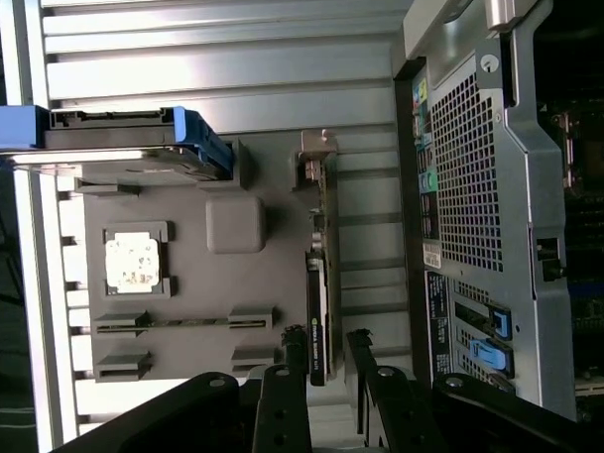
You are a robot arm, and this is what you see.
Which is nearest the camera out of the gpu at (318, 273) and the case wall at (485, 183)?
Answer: case wall
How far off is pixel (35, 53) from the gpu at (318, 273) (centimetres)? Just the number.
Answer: 31.5
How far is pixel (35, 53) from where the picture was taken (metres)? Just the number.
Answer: 0.340
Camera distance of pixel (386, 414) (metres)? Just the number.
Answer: 0.085
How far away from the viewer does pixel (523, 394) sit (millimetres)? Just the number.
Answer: 191
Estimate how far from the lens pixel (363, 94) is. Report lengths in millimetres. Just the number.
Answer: 342
